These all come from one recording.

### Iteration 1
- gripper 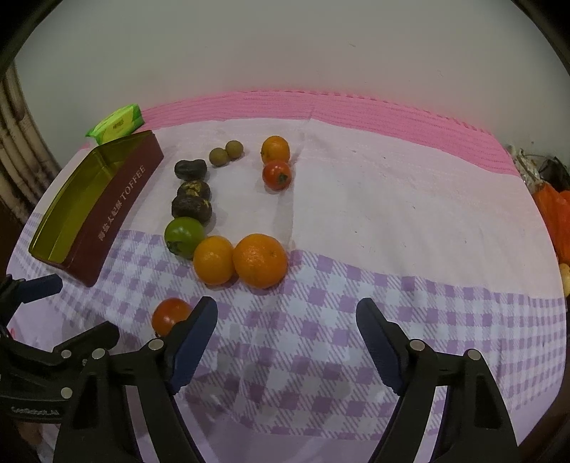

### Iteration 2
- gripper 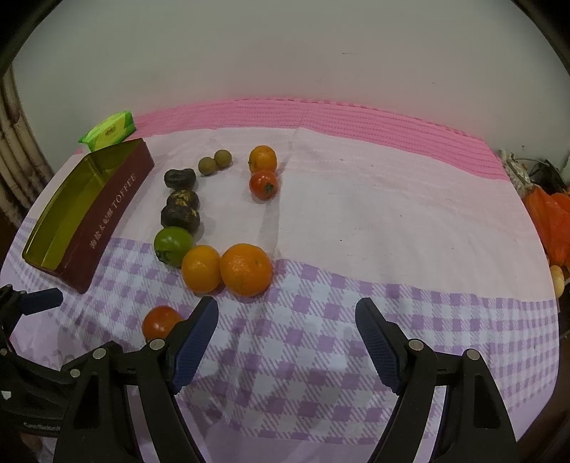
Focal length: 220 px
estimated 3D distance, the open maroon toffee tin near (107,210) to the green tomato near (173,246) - 0.135 m.
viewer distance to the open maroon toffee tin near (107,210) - 0.204 m.
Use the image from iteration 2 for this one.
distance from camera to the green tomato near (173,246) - 0.171 m.
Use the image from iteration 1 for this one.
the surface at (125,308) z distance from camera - 0.162 m.
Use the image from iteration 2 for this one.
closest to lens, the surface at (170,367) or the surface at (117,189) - The surface at (170,367).
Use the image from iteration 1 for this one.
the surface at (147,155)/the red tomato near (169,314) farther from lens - The surface at (147,155).
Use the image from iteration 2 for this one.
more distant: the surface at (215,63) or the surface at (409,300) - The surface at (215,63).
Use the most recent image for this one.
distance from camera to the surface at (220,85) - 0.397 m.
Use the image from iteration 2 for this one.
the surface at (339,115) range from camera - 0.361 m.
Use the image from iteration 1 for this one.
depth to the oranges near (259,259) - 0.153 m.
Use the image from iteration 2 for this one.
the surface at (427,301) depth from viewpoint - 0.165 m.
